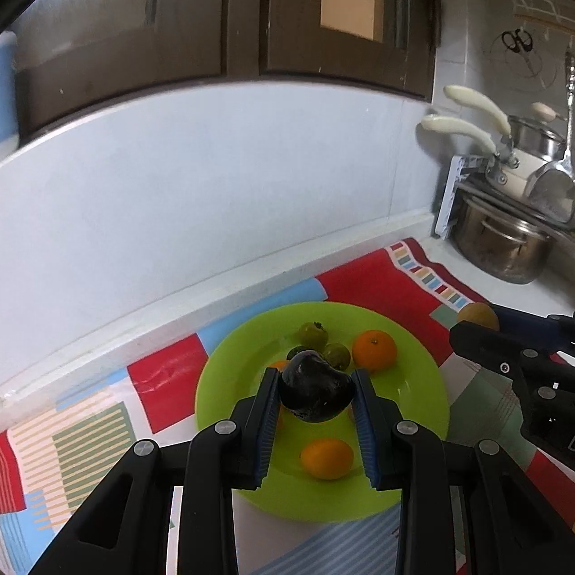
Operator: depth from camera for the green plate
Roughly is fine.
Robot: About 16 cm
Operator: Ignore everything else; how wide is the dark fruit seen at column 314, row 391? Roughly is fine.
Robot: About 3 cm
